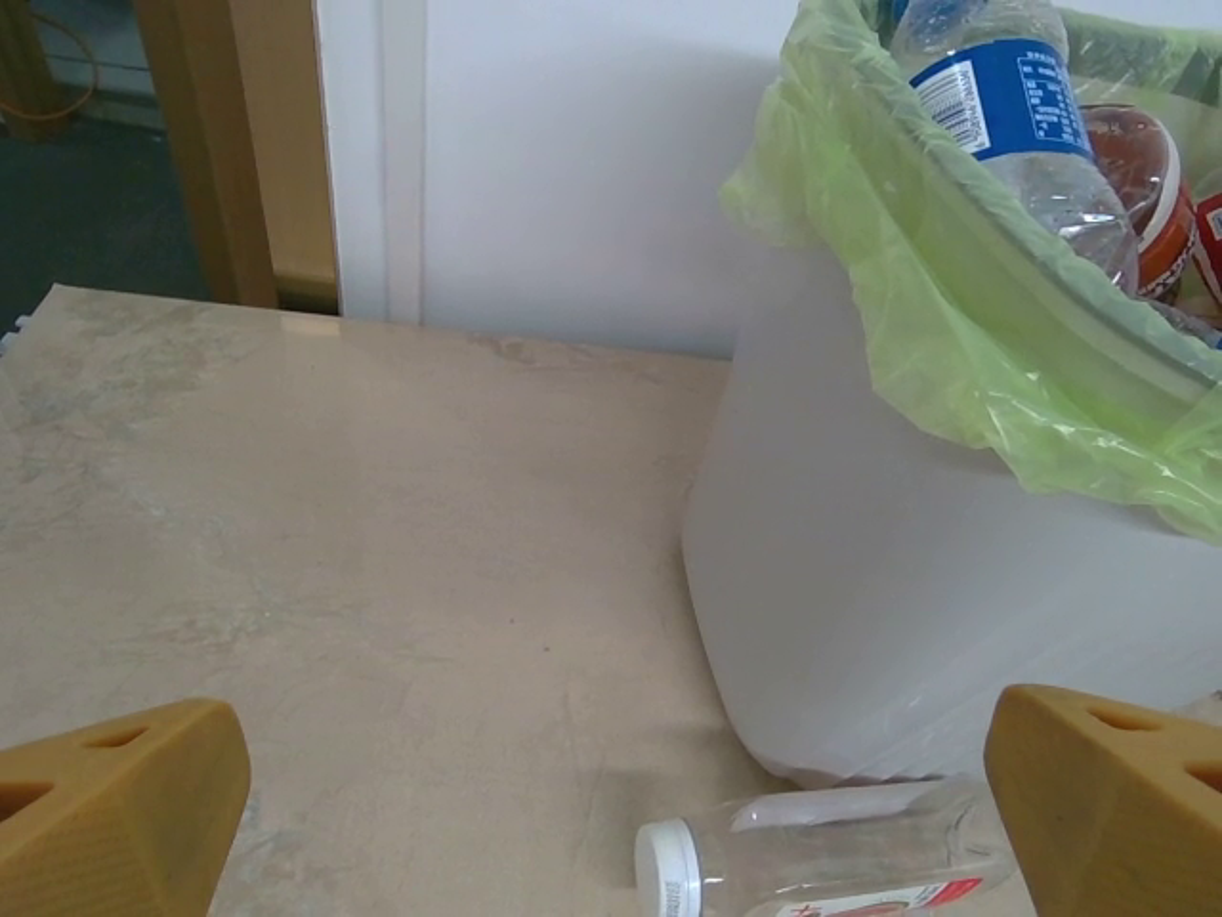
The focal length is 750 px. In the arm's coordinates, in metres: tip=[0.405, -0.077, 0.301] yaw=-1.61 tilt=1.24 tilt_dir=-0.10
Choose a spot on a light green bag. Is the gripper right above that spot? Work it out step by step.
Light green bag: pixel (917, 287)
Spot straight below the gripper: below the image
Error right in the image ≈ 0.072 m
Error up in the image ≈ 0.111 m
Image right, in the arm's axes = (cos(yaw), sin(yaw)) = (cos(-1.61), sin(-1.61)) = (-0.039, -0.999)
Image up, in the arm's axes = (-sin(yaw), cos(yaw)) = (0.999, -0.039)
Move = error right × image right + error up × image up = 0.072 × (-0.039, -0.999) + 0.111 × (0.999, -0.039) = (0.108, -0.076) m
Goal = tip + move = (0.405, -0.077) + (0.108, -0.076) = (0.513, -0.153) m
Distance to move = √(0.108² + (-0.076)²) = 0.132 m
Lined up (within 0.02 m)? 0.132 ≥ 0.02, so no
